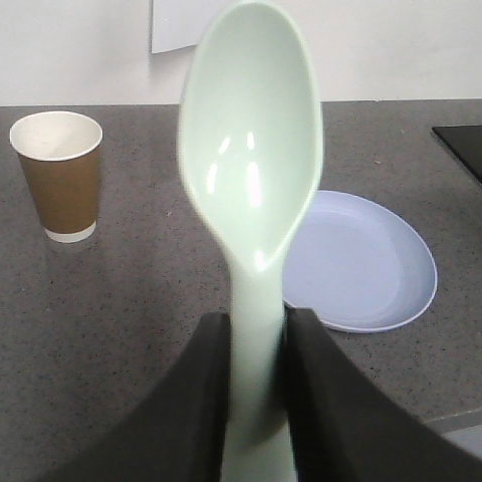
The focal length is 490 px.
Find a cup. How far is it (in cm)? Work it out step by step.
Location: (55, 143)
Edges: (55, 111), (55, 240)
Size in the image = 240 - 111 = 129 px
Physical size ~ 13.3 cm
Distance from the camera = focal length * physical size / size in the image = 490 * 13.3 / 129 = 50.5 cm
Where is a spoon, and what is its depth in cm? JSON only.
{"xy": [251, 143], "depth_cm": 13.9}
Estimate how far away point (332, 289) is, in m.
0.575
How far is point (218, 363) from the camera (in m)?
0.092
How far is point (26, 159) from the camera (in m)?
0.453
